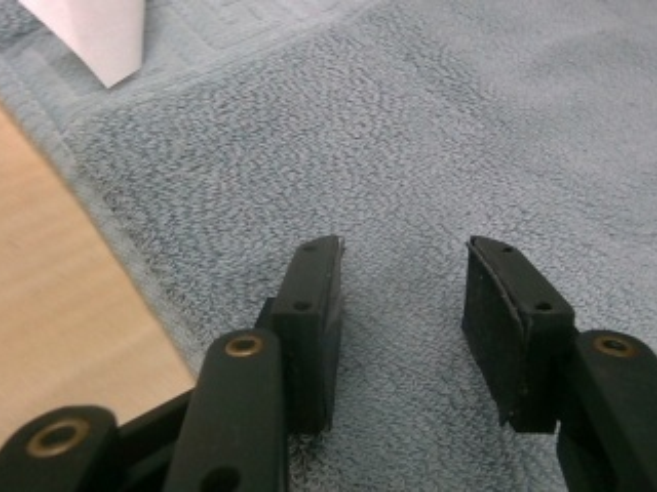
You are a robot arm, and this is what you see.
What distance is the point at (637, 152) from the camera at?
~17.1 cm
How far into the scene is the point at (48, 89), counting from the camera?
~13.7 cm
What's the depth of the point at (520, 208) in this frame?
~14.8 cm
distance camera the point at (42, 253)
~11.9 cm
